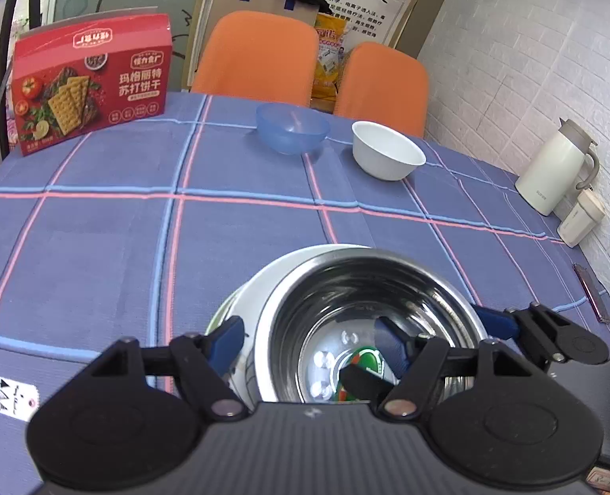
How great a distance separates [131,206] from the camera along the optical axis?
0.240 meters

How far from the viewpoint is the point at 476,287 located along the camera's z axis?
0.986ft

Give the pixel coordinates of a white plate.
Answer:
(242, 299)

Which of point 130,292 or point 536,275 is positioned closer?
point 130,292

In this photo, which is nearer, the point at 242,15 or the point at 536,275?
the point at 536,275

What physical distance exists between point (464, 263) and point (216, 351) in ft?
1.046

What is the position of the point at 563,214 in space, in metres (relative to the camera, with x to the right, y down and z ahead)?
(0.719, -0.094, 0.583)

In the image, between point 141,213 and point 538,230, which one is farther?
point 538,230

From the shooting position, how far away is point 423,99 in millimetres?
953

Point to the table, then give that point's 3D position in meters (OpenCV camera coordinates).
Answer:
(108, 232), at (-0.169, -0.014, 0.214)

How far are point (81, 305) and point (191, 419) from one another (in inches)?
6.90

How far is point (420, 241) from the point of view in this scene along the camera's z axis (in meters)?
0.327

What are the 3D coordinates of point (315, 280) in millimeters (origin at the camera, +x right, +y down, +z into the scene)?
(6, 18, 161)

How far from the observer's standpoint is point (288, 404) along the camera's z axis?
0.062 meters

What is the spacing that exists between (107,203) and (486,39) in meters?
1.297

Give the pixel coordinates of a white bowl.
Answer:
(387, 149)

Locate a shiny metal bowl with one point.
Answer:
[369, 323]

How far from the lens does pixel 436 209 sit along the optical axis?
15.41 inches

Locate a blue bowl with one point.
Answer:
[292,127]

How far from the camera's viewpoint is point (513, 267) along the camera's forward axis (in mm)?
358

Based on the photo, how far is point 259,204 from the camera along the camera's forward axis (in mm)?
290
